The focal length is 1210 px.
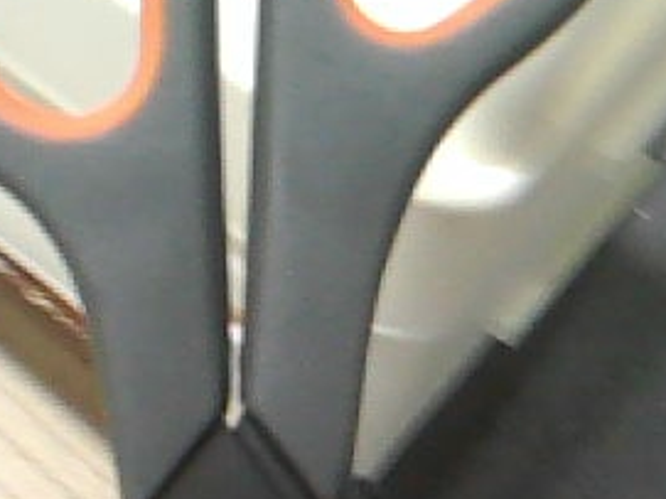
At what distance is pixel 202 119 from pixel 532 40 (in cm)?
3.0

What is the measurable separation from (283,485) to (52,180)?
3.4 centimetres

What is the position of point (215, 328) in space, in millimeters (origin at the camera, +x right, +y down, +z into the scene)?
(-10, 7, 105)

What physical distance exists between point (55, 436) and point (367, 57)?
11.12 inches

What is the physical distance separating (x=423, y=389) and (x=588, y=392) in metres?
0.144

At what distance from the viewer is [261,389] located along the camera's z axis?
107 mm

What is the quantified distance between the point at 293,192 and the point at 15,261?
8.86 inches

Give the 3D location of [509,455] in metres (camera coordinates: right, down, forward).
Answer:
(0.056, 0.066, 0.391)

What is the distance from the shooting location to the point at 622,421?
1.341 ft

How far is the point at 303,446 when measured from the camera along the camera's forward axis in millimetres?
107

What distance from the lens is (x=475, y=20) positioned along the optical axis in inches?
4.22

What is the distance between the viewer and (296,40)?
10.5 centimetres

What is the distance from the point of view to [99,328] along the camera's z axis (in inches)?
4.12

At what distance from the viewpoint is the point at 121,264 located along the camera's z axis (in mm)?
104

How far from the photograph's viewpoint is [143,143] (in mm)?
104

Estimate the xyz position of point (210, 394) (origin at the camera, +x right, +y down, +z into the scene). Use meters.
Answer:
(-0.011, 0.013, 0.105)

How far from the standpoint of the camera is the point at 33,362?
374 millimetres
